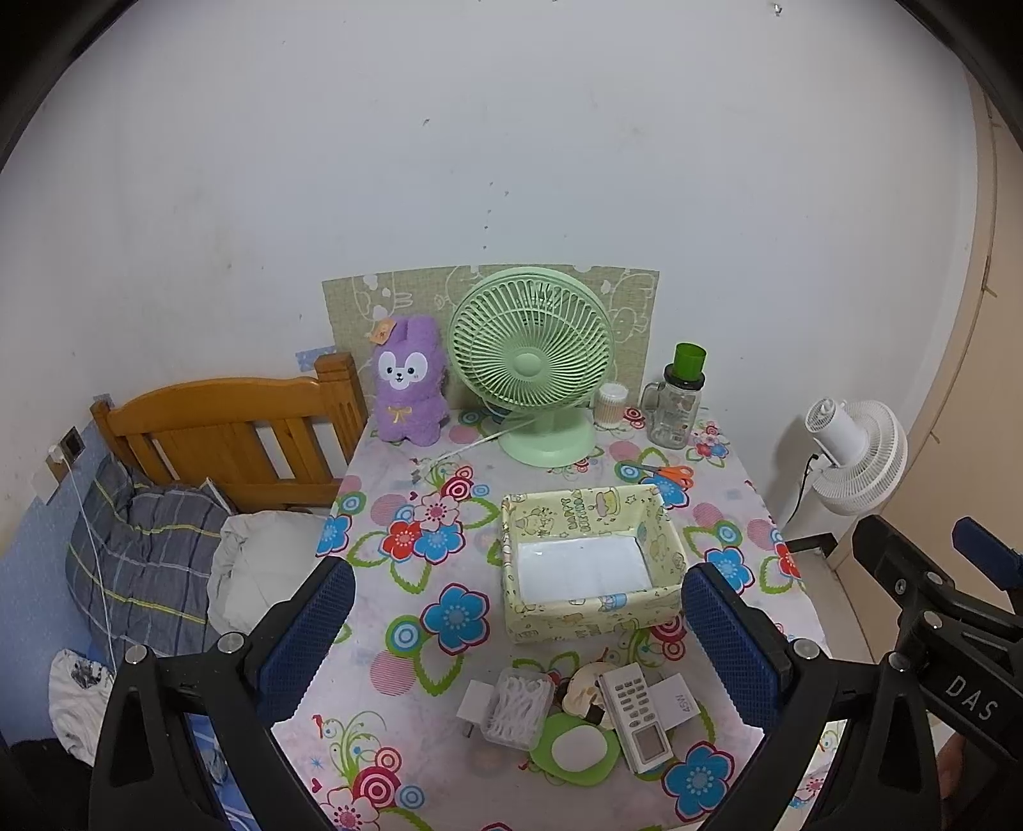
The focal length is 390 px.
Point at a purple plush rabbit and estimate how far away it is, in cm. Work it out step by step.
Location: (410, 408)
Edges: (407, 318), (412, 442)
Size in the image = sqrt((412 - 407)**2 + (442 - 318)**2) = 124 px
Real size ~ 21.9 cm
Distance from the camera = focal length * real size / size in the image = 390 * 21.9 / 124 = 68.9 cm
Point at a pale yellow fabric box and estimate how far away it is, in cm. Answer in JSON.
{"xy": [630, 509], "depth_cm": 49.4}
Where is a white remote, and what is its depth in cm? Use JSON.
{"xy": [633, 714], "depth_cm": 31.7}
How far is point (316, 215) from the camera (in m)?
0.515
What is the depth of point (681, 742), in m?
0.308
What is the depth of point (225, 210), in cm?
47.0
